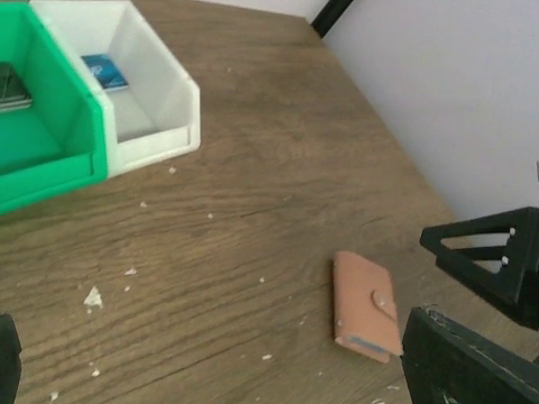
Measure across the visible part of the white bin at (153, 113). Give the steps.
Real span ≈ 18.8 cm
Endpoints: (93, 0), (166, 158)
Apparent span = √((166 - 93)² + (158 - 0)²) = 174 px
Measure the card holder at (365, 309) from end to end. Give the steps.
Real span ≈ 11.0 cm
Endpoints: (367, 259), (369, 356)
Apparent span = √((369 - 367)² + (356 - 259)²) = 97 px
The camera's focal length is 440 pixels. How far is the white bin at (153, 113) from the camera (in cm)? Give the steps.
Depth = focal length × real span / apparent span = 440 × 18.8 / 174 = 47.5 cm
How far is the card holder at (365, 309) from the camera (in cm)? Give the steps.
Depth = focal length × real span / apparent span = 440 × 11.0 / 97 = 49.9 cm
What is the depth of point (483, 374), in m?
0.067
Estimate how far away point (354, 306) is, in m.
0.465
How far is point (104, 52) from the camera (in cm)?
53.1
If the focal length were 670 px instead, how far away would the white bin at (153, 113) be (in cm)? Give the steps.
Depth = focal length × real span / apparent span = 670 × 18.8 / 174 = 72.4 cm
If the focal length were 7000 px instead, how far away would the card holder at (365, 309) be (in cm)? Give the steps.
Depth = focal length × real span / apparent span = 7000 × 11.0 / 97 = 793.8 cm
